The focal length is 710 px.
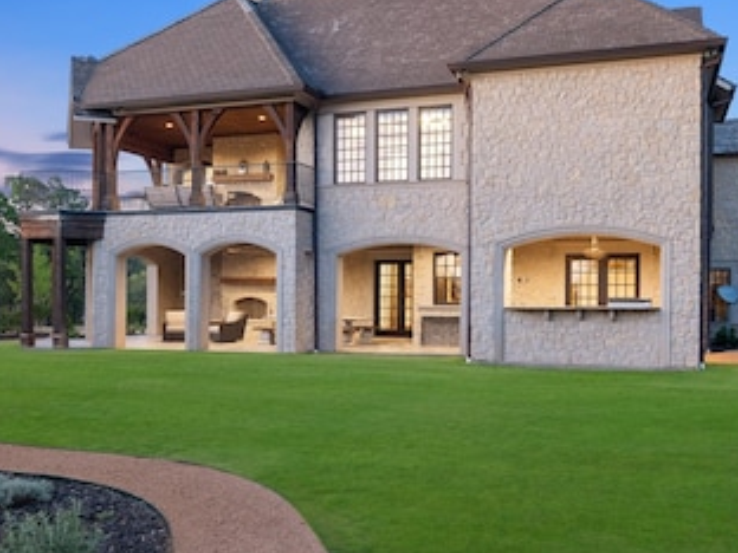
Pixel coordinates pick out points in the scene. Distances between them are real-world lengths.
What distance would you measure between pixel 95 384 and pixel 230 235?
306 inches

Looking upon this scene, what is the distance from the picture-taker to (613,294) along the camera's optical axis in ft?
63.4

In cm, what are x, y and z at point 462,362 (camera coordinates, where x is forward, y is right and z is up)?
(1614, 217, -197)

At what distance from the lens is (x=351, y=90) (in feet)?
64.7

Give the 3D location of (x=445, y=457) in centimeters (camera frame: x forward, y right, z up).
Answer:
(706, 78, -180)

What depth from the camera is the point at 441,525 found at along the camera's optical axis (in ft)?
16.5

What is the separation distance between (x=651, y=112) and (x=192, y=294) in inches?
505

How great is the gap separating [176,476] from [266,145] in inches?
678

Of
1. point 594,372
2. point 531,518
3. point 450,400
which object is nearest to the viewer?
point 531,518

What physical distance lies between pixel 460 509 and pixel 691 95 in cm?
1281

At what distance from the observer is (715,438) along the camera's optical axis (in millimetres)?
7639

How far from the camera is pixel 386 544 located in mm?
4717

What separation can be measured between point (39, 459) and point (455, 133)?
1379 centimetres

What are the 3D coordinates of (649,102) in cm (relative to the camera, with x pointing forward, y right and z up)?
(1540, 622, 385)

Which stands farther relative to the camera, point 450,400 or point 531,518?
point 450,400

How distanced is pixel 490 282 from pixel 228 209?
25.2 ft

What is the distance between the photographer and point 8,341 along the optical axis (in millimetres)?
27544

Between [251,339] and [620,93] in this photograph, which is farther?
[251,339]

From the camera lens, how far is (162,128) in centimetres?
2325

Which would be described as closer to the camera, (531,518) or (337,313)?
(531,518)

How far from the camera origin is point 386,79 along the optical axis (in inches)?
775

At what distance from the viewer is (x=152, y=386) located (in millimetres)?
12504

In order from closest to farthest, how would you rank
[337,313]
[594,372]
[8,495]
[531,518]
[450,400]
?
1. [531,518]
2. [8,495]
3. [450,400]
4. [594,372]
5. [337,313]
